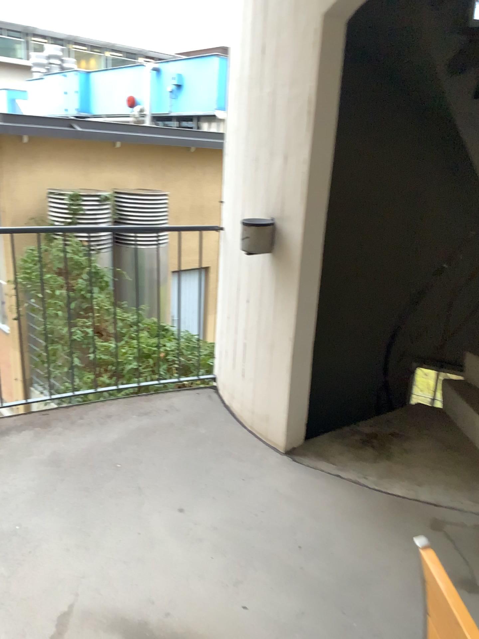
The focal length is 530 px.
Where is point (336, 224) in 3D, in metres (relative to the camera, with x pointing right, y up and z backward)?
(0.87, 0.78, -4.71)

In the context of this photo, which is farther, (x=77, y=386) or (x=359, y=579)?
(x=77, y=386)

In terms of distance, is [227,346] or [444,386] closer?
[227,346]

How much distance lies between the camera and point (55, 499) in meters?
2.23

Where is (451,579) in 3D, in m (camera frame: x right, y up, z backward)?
(0.73, -0.92, -1.83)

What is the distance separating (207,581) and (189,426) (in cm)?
108

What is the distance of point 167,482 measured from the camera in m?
2.40

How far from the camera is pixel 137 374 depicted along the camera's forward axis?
323cm

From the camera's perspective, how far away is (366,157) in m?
4.56

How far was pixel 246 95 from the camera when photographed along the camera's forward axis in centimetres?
259

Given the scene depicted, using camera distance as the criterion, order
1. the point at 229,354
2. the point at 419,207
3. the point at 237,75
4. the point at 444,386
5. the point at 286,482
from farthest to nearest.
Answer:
1. the point at 419,207
2. the point at 444,386
3. the point at 229,354
4. the point at 237,75
5. the point at 286,482

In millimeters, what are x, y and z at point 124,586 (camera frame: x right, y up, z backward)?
(-391, -941, -1821)

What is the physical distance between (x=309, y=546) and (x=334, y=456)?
69cm

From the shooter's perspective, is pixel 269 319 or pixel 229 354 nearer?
pixel 269 319

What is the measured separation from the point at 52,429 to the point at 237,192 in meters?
1.58

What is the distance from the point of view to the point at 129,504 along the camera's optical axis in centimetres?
223

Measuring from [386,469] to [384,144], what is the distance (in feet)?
9.69

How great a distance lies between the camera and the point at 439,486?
2.51 m

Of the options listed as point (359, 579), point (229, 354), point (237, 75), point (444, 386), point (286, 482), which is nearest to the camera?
point (359, 579)

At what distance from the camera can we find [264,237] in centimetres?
250

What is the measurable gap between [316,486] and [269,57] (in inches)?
77.5

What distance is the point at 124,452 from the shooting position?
2613 millimetres

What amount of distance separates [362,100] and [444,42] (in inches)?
39.0
